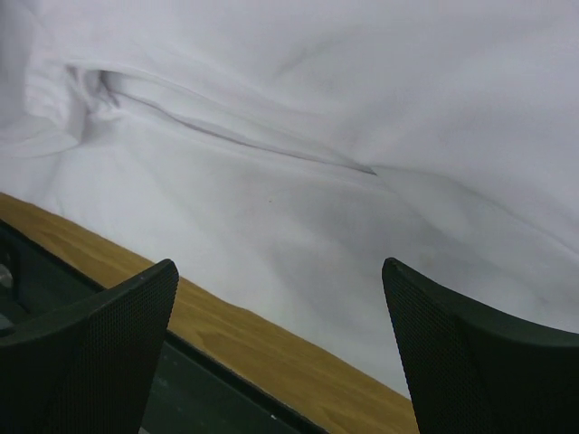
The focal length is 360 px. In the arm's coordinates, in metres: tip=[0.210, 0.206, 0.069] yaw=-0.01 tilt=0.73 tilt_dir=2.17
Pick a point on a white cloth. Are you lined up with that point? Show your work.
White cloth: at (256, 113)
Going straight down, the gripper lands at: (325, 229)
Offset right in the picture ≈ -0.041 m
Offset up in the picture ≈ 0.062 m
Picture right, in the arm's axes = (cos(yaw), sin(yaw)) = (cos(-0.01), sin(-0.01)) = (1.000, -0.010)
Picture up, in the arm's axes = (-sin(yaw), cos(yaw)) = (0.010, 1.000)
Move = offset right × picture right + offset up × picture up = -0.041 × (1.000, -0.010) + 0.062 × (0.010, 1.000) = (-0.040, 0.062) m
Goal = tip + move = (0.210, 0.206) + (-0.040, 0.062) = (0.170, 0.268) m
Distance to move = √((-0.040)² + 0.062²) = 0.074 m
Lined up (within 0.02 m)? 0.074 ≥ 0.02, so no
